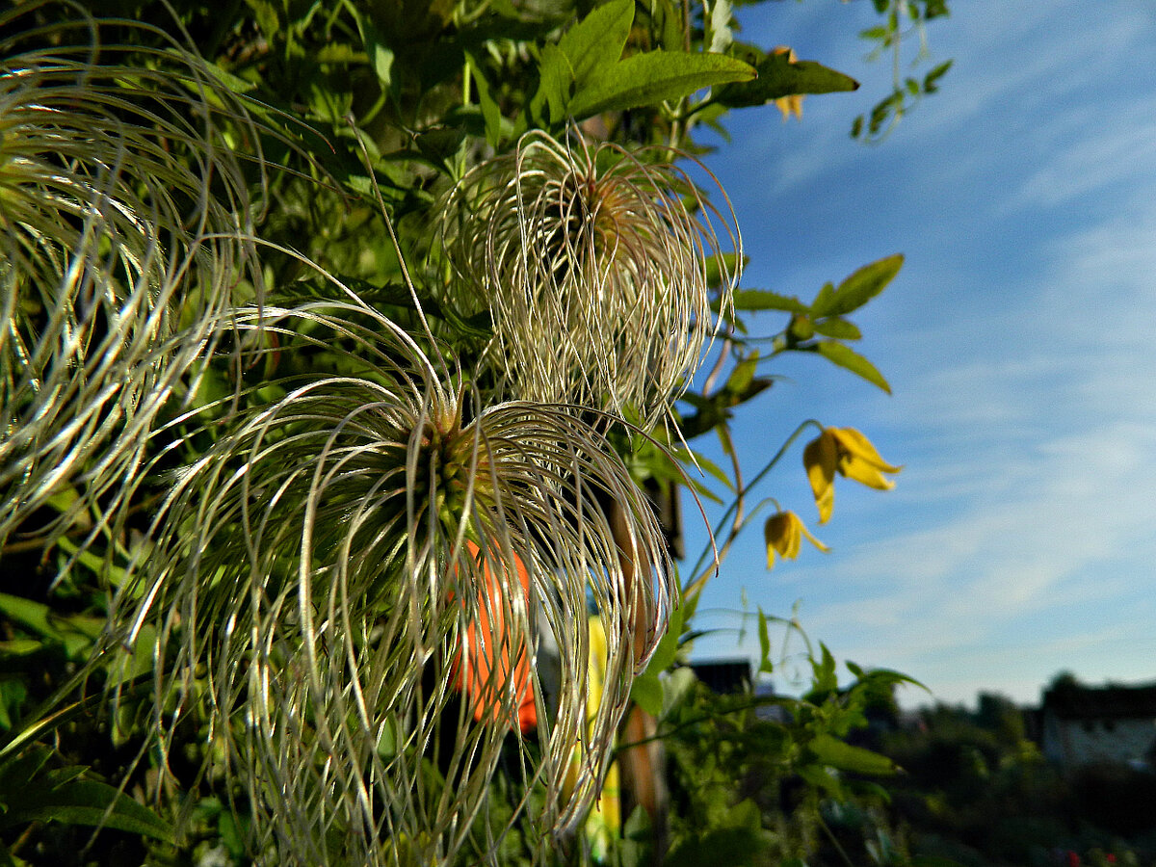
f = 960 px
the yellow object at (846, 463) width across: 3.6 cm
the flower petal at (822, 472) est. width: 1.1 cm
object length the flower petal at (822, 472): 3.5 cm
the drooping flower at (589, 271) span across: 6.8 cm
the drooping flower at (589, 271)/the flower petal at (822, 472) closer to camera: The drooping flower
